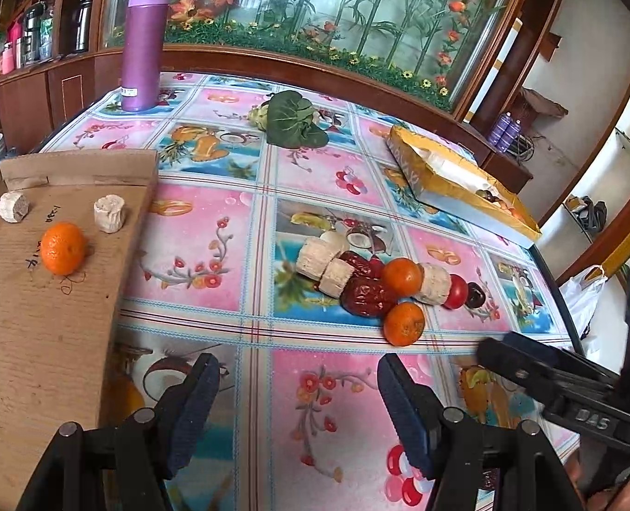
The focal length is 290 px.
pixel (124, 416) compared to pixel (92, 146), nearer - Pixel (124, 416).
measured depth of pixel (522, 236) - 402 mm.
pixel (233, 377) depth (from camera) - 148 mm.
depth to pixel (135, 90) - 305 mm.
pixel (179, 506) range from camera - 88 mm.
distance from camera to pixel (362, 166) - 375 mm.
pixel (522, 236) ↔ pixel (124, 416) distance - 563 mm.
